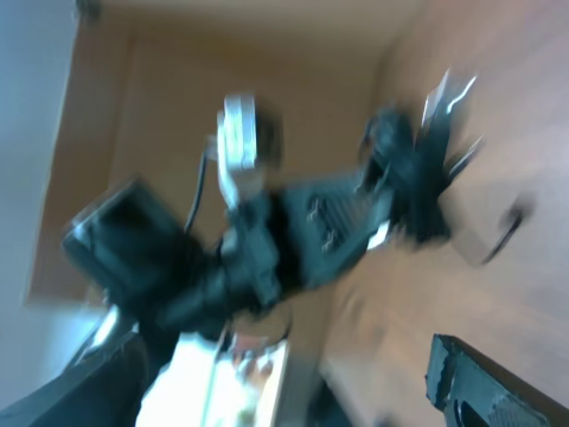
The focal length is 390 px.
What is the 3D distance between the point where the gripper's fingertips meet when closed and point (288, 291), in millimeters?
140

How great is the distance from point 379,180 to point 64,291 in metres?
1.00

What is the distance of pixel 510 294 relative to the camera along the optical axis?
0.37m

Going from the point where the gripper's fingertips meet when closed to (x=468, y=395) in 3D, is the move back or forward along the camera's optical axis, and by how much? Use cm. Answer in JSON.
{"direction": "back", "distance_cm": 1.7}

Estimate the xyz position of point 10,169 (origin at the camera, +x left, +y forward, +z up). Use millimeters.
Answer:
(822, 1161, 134)

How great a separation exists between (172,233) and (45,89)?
1060mm

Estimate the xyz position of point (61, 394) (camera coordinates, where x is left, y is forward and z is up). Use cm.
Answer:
(3.7, 6.4, -3.0)

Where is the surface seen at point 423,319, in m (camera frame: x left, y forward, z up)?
(-0.190, 0.518, -0.145)

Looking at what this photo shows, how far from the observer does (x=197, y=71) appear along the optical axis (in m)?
0.94

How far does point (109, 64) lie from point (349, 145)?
0.61 metres

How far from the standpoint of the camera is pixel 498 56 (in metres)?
0.46

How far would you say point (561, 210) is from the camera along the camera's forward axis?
12.83 inches

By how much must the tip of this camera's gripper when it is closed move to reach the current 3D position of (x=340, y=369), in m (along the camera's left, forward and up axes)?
(-0.119, 0.722, -0.298)

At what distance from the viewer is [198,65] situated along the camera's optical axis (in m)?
0.94

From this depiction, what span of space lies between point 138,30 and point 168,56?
0.313 feet

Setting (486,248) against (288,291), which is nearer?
(288,291)

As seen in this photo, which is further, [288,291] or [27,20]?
[27,20]

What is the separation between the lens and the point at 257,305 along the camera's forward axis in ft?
0.83

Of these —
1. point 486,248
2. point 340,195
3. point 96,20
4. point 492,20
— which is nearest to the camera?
point 340,195

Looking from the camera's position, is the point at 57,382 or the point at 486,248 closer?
the point at 57,382

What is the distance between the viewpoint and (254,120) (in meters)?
0.26

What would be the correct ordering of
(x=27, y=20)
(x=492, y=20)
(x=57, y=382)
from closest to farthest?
(x=57, y=382)
(x=492, y=20)
(x=27, y=20)

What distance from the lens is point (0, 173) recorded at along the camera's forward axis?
1.16 m

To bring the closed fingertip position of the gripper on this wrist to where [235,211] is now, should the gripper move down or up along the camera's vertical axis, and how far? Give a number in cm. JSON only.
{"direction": "up", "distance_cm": 3.6}

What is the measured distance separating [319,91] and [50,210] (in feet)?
2.36

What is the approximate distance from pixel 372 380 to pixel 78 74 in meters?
0.94

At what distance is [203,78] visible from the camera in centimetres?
93.6
